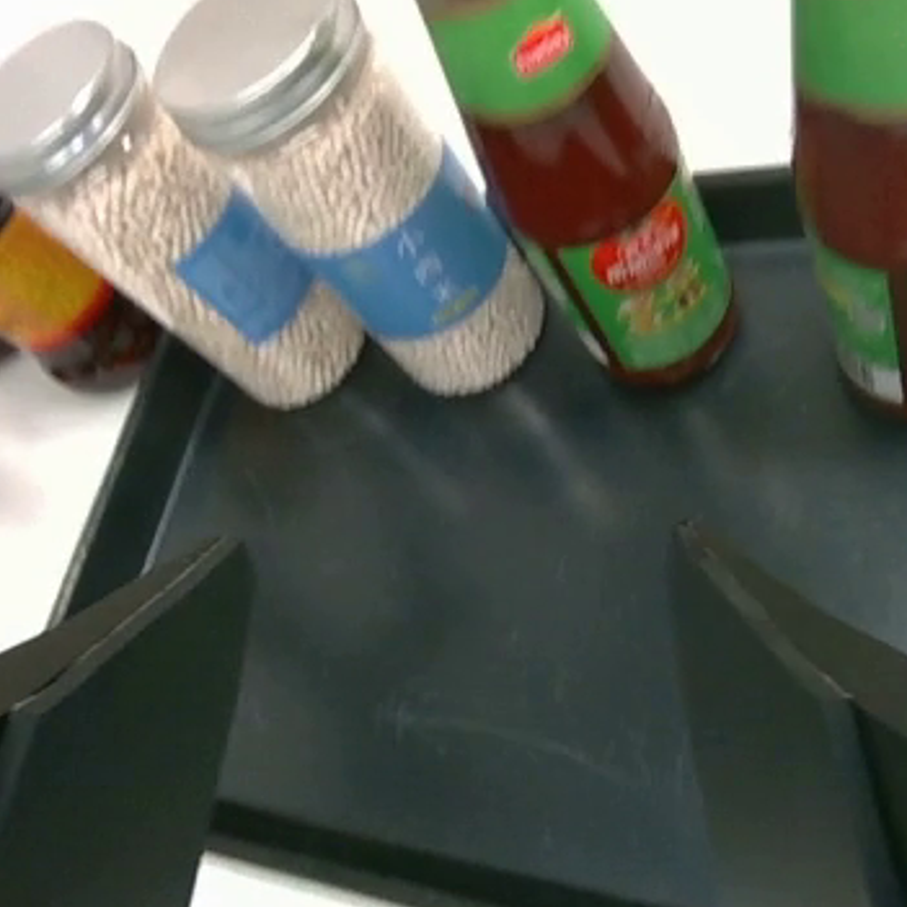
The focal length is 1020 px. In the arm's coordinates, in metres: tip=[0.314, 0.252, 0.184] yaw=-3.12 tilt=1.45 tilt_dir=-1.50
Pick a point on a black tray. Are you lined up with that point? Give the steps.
Black tray: pixel (461, 742)
Spot straight below the gripper: (722, 786)
Gap right in the picture ≈ -0.078 m
Gap up in the picture ≈ 0.020 m
Picture right, in the arm's axes = (cos(yaw), sin(yaw)) = (cos(-3.12), sin(-3.12)) = (-1.000, -0.022)
Picture up, in the arm's axes = (-sin(yaw), cos(yaw)) = (0.022, -1.000)
Move = gap right × picture right + gap up × picture up = -0.078 × (-1.000, -0.022) + 0.020 × (0.022, -1.000) = (0.078, -0.018) m
Target = tip + move = (0.314, 0.252) + (0.078, -0.018) = (0.392, 0.234) m
Distance to move = √(0.078² + (-0.018)²) = 0.080 m
Lined up (within 0.02 m)? 0.080 ≥ 0.02, so no
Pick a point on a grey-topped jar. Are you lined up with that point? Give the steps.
Grey-topped jar: pixel (68, 135)
Spot straight below the gripper: (722, 786)
Gap right in the picture ≈ -0.127 m
Gap up in the picture ≈ 0.157 m
Picture right, in the arm's axes = (cos(yaw), sin(yaw)) = (cos(-3.12), sin(-3.12)) = (-1.000, -0.022)
Picture up, in the arm's axes = (-sin(yaw), cos(yaw)) = (0.022, -1.000)
Move = gap right × picture right + gap up × picture up = -0.127 × (-1.000, -0.022) + 0.157 × (0.022, -1.000) = (0.130, -0.154) m
Target = tip + move = (0.314, 0.252) + (0.130, -0.154) = (0.444, 0.098) m
Distance to move = √(0.130² + (-0.154)²) = 0.202 m
Lined up (within 0.02 m)? 0.202 ≥ 0.02, so no
